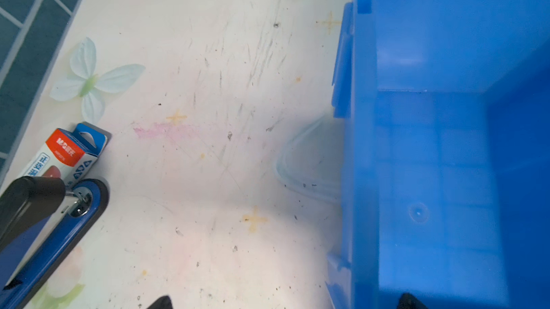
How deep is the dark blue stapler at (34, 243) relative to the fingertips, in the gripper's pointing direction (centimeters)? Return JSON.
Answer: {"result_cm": 8.7}
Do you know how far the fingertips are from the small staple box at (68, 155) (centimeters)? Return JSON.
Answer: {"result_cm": 26.5}
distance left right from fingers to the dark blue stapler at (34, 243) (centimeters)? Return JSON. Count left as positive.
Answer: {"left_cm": 21.9}
